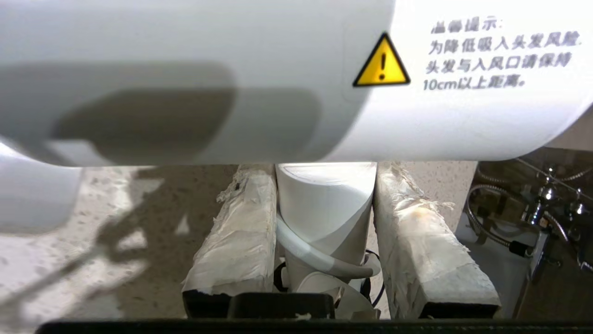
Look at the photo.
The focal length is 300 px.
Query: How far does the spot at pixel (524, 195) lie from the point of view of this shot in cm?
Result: The spot at pixel (524, 195) sits about 53.5 cm away.
